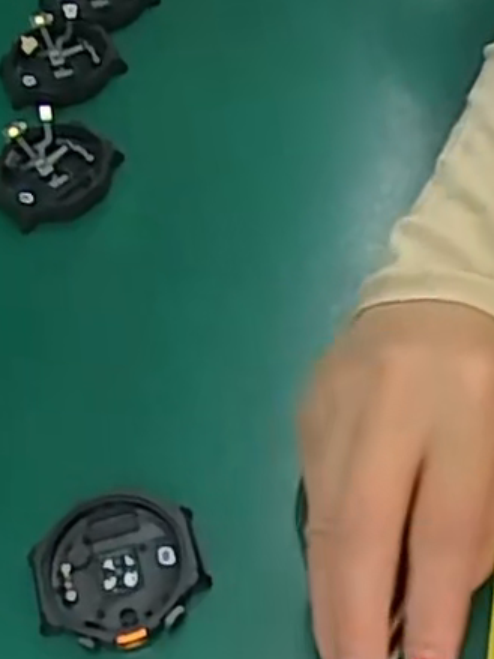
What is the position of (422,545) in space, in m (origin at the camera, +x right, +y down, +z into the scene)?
(0.046, 0.057, 0.254)

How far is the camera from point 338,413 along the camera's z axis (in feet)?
0.881

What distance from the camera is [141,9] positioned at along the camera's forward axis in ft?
1.479

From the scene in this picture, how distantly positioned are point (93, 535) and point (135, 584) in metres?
0.022

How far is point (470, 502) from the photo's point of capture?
0.255 meters

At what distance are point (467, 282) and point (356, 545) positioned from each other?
0.325 ft

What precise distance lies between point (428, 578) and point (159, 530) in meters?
0.096

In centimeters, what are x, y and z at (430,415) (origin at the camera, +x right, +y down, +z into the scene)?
(4.8, 2.3, 25.4)

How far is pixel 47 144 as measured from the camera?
40.3 centimetres

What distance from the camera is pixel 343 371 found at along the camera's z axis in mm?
277

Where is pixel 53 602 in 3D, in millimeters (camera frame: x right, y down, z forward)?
(-61, 85, 294)

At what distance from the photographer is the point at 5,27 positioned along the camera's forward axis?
485 millimetres

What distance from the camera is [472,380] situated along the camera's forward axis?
10.06 inches

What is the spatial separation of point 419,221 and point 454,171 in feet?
0.072

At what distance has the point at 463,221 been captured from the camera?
0.317 metres

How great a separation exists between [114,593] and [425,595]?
0.102 m

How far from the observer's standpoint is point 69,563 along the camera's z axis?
30.8 cm

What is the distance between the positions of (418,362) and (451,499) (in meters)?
0.037
